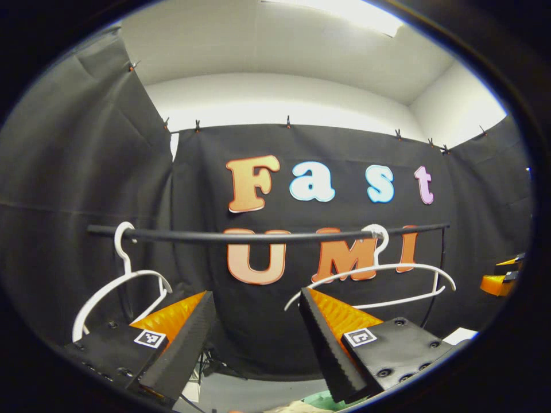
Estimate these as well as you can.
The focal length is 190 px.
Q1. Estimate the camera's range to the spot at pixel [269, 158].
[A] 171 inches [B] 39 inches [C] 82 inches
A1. B

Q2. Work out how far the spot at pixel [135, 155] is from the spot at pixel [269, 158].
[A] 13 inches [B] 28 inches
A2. B

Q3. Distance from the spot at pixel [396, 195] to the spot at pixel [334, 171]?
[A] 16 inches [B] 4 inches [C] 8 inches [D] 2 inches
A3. A

